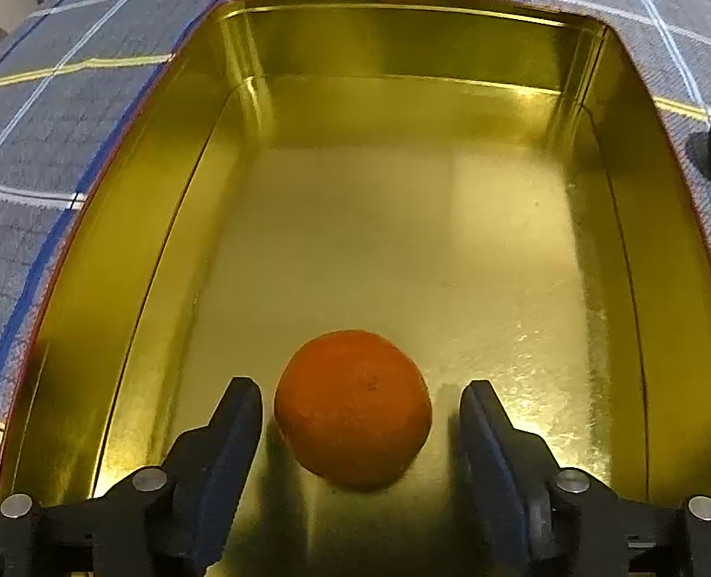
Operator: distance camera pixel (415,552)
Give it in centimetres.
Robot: 11.8 cm
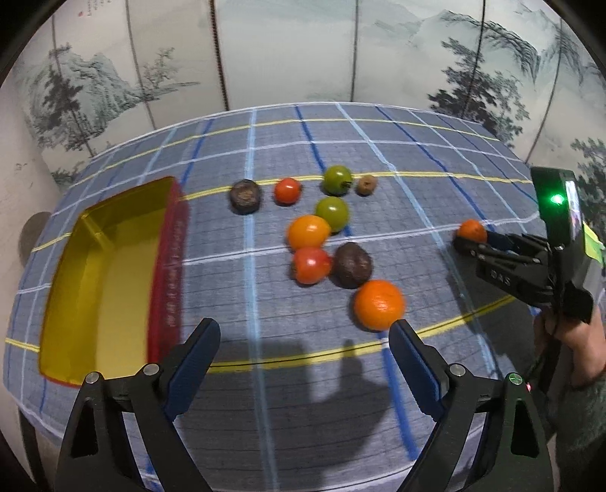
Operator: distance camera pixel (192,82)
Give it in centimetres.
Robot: 66.6 cm
